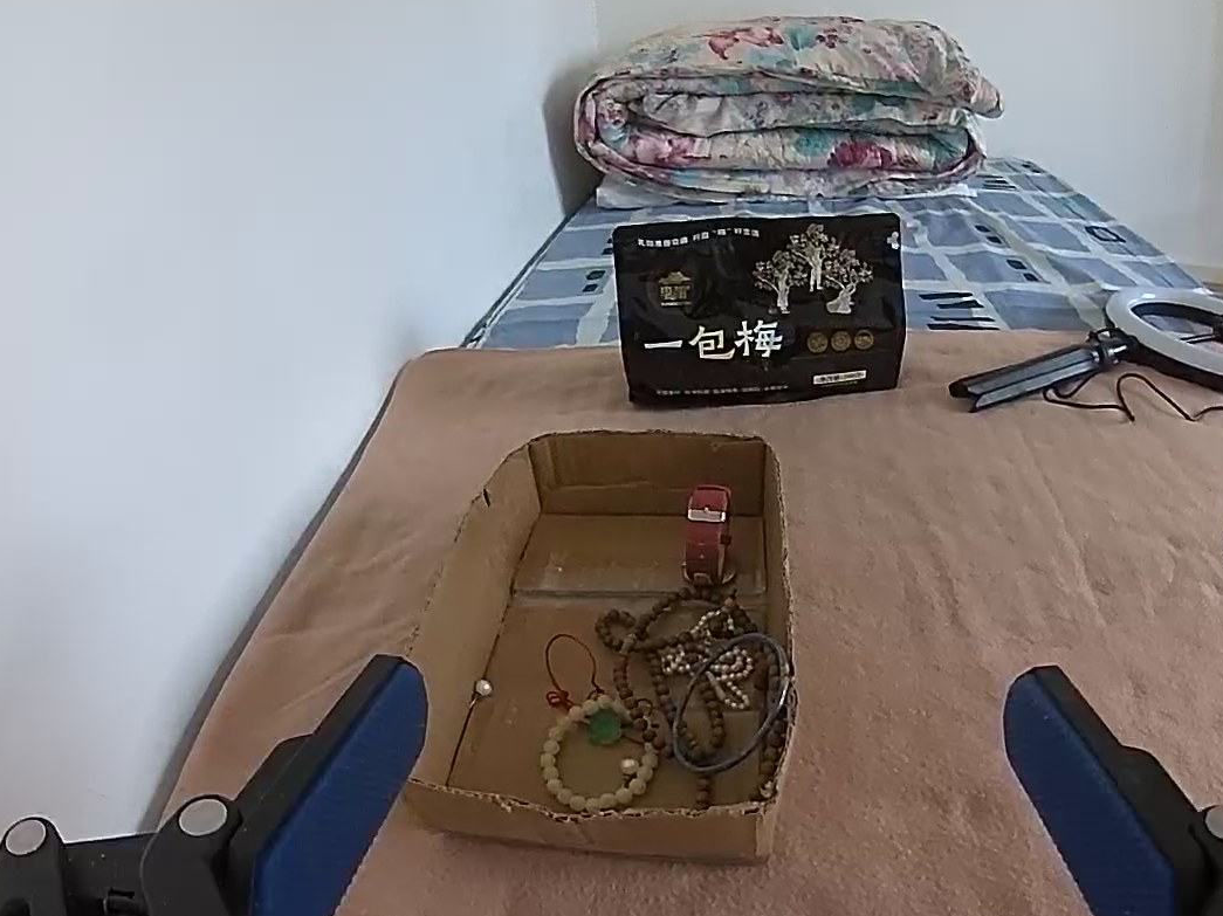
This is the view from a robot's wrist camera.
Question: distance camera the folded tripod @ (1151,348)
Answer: The camera is 62.1 centimeters from the folded tripod @ (1151,348).

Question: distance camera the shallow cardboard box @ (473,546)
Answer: The camera is 40.0 centimeters from the shallow cardboard box @ (473,546).

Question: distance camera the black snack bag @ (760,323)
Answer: The camera is 58.0 centimeters from the black snack bag @ (760,323).

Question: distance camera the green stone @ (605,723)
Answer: The camera is 34.0 centimeters from the green stone @ (605,723).

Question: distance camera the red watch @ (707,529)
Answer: The camera is 39.2 centimeters from the red watch @ (707,529).

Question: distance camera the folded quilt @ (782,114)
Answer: The camera is 113.3 centimeters from the folded quilt @ (782,114).

